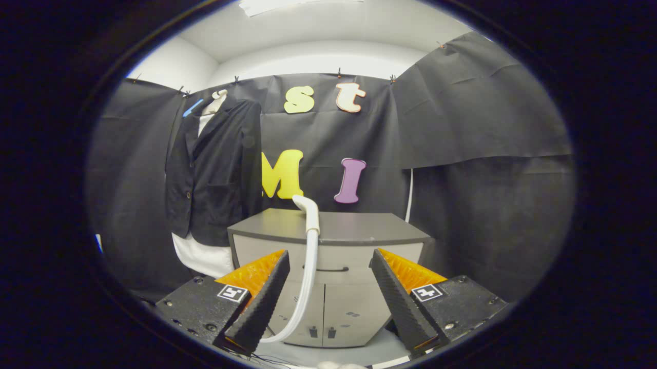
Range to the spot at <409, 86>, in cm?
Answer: Approx. 72 centimetres
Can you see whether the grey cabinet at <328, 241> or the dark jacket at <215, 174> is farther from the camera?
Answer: The dark jacket
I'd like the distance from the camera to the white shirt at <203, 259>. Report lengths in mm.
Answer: Approx. 418 millimetres
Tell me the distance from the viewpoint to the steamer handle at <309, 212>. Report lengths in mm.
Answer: Approx. 448 millimetres
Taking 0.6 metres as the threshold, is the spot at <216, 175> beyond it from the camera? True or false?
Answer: False
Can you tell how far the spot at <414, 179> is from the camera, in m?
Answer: Approx. 0.89 metres
